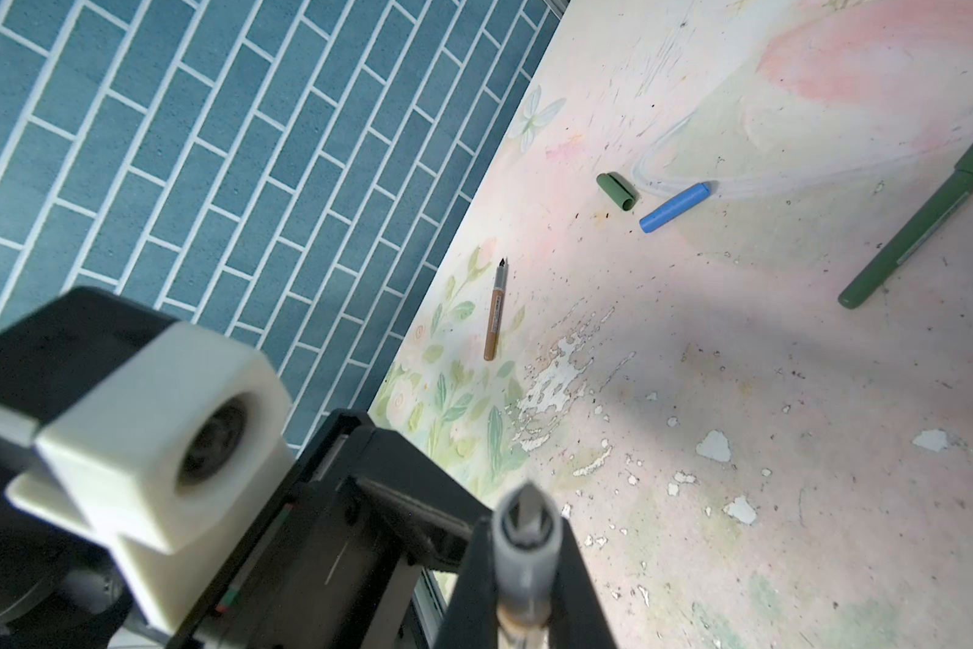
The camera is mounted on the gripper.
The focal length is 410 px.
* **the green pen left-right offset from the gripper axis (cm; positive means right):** +23.0
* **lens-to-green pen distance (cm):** 21.1
